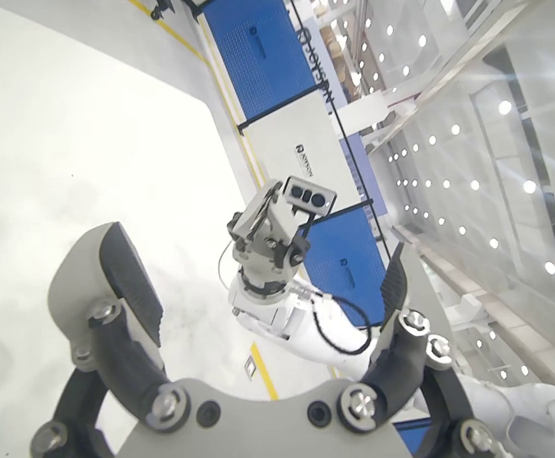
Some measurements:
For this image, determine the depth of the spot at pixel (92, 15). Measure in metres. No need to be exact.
1.40 m

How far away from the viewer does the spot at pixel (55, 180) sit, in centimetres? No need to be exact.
27 cm

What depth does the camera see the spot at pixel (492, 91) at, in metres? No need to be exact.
4.32 m

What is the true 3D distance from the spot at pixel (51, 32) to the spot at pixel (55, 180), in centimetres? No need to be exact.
21 cm

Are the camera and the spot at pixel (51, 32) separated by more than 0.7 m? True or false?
false

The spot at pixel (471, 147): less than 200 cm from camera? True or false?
false

